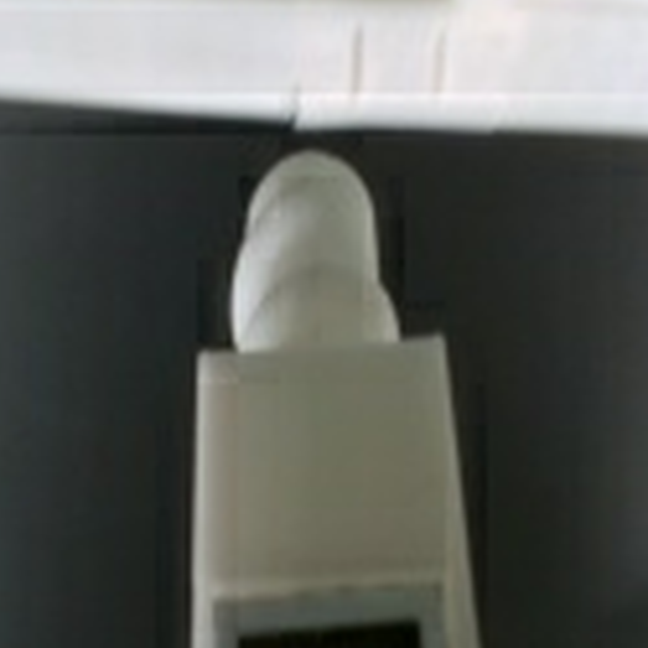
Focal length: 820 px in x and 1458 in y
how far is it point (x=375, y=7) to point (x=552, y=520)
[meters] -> 0.173 m
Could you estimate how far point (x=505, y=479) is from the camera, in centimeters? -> 31.8 cm
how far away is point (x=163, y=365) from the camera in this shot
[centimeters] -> 29.8 cm
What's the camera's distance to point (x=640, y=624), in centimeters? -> 35.6 cm
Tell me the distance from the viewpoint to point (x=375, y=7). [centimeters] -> 19.9 cm
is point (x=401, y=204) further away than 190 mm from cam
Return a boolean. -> True
